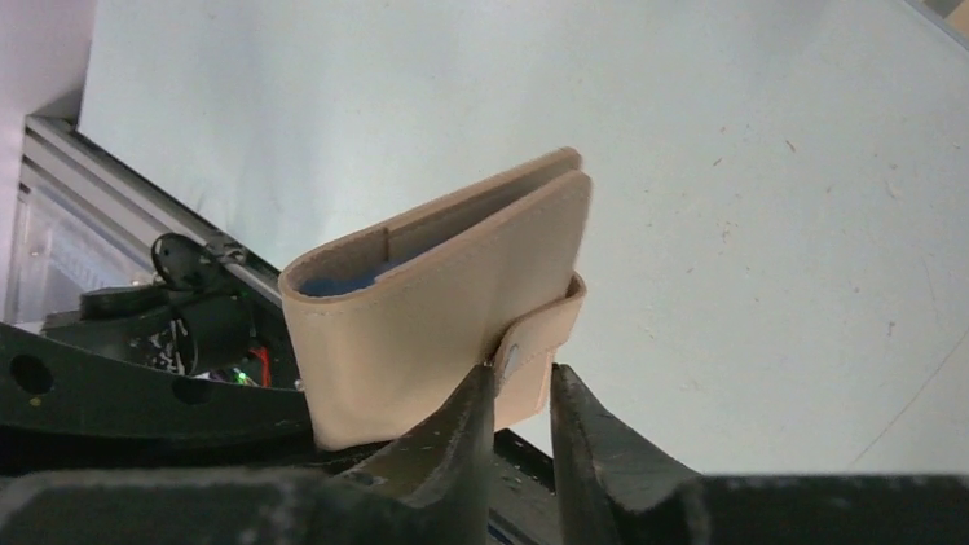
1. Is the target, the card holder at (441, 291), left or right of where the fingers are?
Left
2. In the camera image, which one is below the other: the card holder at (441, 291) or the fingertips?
The fingertips
